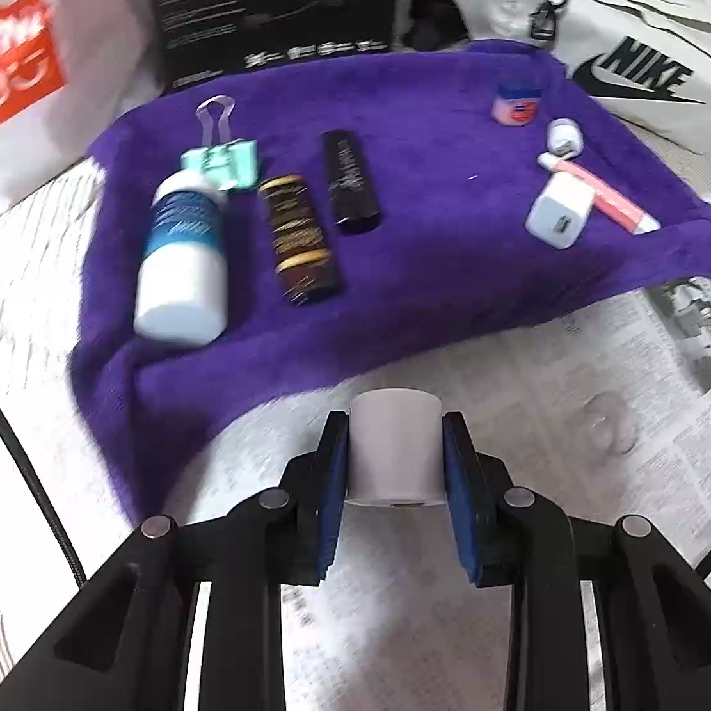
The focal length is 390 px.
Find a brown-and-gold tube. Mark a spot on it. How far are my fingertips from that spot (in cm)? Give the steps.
Where the fingertips would meet: at (393, 426), depth ≈ 13.1 cm
Brown-and-gold tube: at (298, 237), depth ≈ 16.9 cm
Forward = object depth - fingertip depth = 16.9 - 13.1 = 3.8 cm
Right of the fingertips ≈ -4.2 cm
Down from the fingertips ≈ -7.4 cm
Total distance = √(forward² + right² + down²) = √(3.8² + (-4.2)² + (-7.4)²) = 9.3 cm
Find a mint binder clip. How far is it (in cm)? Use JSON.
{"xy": [222, 157], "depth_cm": 18.7}
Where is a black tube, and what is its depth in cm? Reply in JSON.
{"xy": [350, 181], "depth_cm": 18.9}
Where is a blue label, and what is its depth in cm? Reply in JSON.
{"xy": [183, 221], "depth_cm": 14.0}
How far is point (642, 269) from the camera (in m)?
0.17
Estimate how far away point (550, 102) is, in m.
0.27
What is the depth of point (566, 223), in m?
0.18
